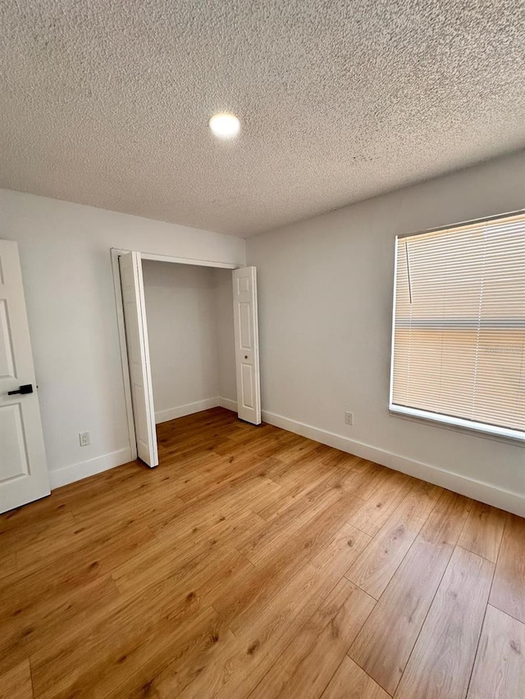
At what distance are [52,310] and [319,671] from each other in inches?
116

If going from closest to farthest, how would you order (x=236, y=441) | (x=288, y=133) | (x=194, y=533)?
(x=288, y=133) < (x=194, y=533) < (x=236, y=441)

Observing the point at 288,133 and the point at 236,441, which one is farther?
the point at 236,441

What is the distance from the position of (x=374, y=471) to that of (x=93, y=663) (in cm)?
226

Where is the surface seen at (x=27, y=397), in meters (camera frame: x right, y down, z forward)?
(-1.89, 0.38, 2.17)

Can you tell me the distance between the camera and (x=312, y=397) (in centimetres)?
318

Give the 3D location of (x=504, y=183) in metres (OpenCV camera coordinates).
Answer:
(1.67, -1.15, 1.86)

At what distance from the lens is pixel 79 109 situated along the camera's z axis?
1.32 m

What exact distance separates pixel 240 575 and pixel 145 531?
79cm

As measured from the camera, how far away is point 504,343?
196 cm

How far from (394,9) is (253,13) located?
18.8 inches

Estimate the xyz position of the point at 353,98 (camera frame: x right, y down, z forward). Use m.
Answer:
(0.44, -1.21, 1.30)

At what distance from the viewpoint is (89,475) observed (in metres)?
2.61

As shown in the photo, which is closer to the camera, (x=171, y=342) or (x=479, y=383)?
(x=479, y=383)

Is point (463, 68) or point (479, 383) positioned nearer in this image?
point (463, 68)

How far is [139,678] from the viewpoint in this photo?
3.63 ft

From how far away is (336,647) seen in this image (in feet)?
3.93

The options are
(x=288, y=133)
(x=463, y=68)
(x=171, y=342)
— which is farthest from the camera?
(x=171, y=342)

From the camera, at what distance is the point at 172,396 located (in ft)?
13.4

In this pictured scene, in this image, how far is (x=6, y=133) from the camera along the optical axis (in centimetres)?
147

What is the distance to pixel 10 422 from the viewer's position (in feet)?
6.95

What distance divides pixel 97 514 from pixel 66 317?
1.68 meters

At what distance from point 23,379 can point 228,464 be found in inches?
75.3
